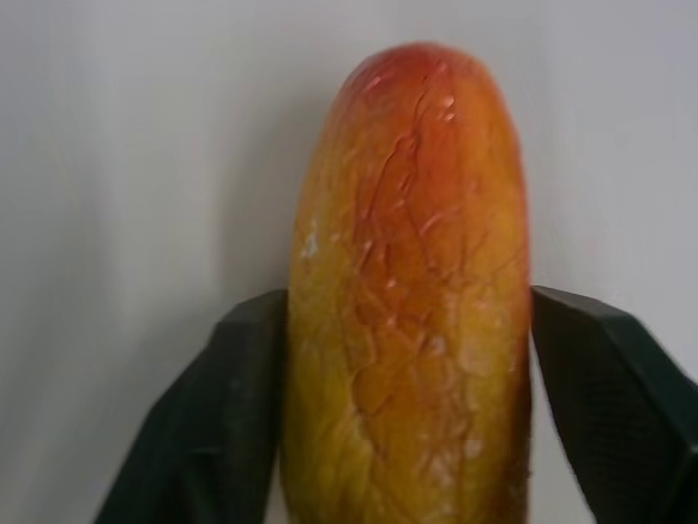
[request] How far does the spot at pixel (410, 338) lie from the point of view of this shot?
[reply] 6.7 centimeters.
[request] Please tell me the depth of the orange-red-and-yellow mango at (411, 302) as seen from the camera.
[reply] 6.8 centimeters.
[request] 2.7 centimeters — is the spot at pixel (384, 443) closer than that to the camera?
[reply] No.
[request] Please report the distance between the lens and the spot at pixel (220, 125).
[reply] 11.4 centimeters.
